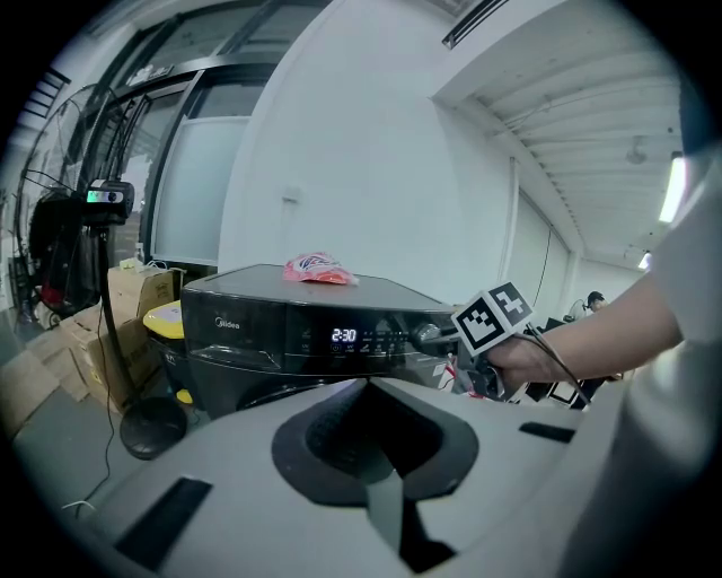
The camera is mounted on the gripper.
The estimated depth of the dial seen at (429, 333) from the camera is 32.7 cm.
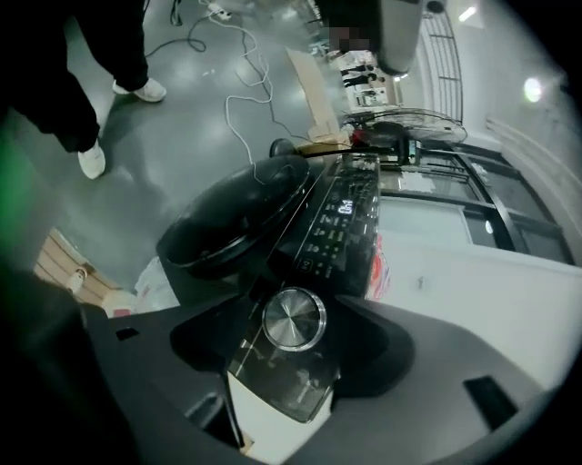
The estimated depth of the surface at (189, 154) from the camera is 50.1 cm.
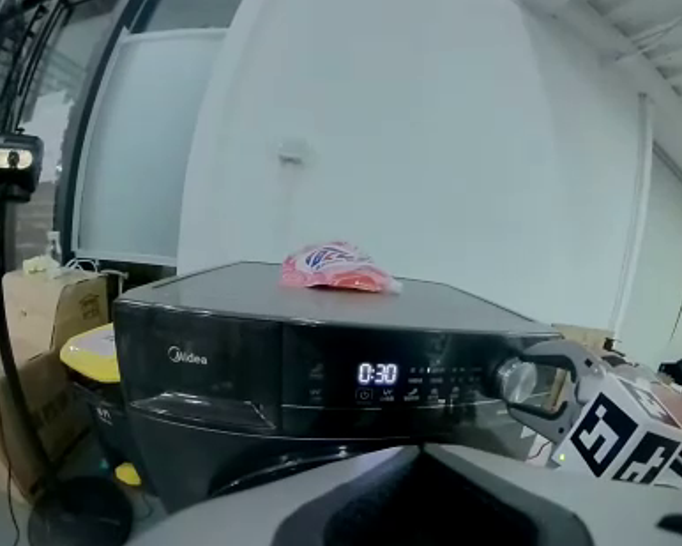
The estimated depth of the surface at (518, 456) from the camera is 28.3 cm.
